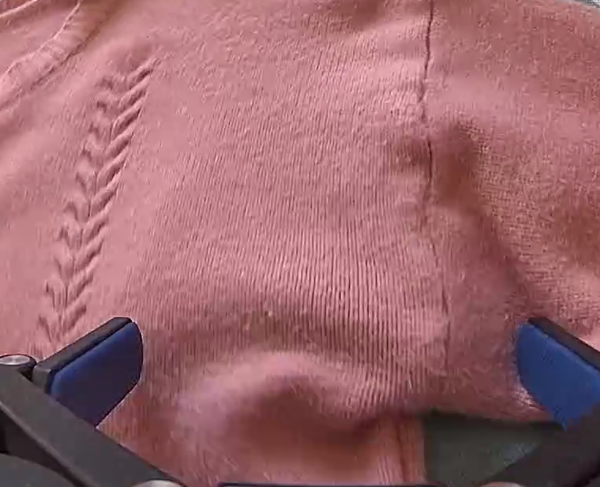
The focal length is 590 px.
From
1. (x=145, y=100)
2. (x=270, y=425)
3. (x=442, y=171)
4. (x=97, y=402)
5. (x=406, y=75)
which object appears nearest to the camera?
(x=97, y=402)

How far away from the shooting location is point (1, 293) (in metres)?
0.187

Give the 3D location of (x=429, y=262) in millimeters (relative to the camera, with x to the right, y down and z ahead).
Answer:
(35, 5, 158)

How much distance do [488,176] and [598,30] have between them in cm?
8.3

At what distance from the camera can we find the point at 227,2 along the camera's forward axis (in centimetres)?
24.4

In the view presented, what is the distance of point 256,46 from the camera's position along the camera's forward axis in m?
0.226

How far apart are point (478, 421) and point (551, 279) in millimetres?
44

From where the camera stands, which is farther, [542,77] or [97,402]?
[542,77]

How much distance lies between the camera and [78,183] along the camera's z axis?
205mm

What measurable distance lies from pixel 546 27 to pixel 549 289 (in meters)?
0.105

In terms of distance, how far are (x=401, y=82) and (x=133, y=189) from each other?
0.100 m

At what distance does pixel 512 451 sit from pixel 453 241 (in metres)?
0.061

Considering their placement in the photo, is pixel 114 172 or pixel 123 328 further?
pixel 114 172

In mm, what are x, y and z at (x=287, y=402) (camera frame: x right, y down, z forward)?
(-4, 43, 154)

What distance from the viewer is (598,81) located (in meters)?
0.183

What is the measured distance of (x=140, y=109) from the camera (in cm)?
22.0

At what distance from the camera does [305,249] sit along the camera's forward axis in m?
0.167

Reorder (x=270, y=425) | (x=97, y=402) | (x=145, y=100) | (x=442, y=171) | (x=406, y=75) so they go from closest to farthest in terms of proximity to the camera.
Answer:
(x=97, y=402) → (x=270, y=425) → (x=442, y=171) → (x=406, y=75) → (x=145, y=100)

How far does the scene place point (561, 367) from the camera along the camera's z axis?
108 millimetres

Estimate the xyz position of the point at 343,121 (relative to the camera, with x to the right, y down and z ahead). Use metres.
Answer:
(0.015, -0.041, 0.195)

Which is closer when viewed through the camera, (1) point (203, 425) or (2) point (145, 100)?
(1) point (203, 425)

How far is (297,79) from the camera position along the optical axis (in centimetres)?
21.2

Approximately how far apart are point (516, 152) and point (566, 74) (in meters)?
0.044
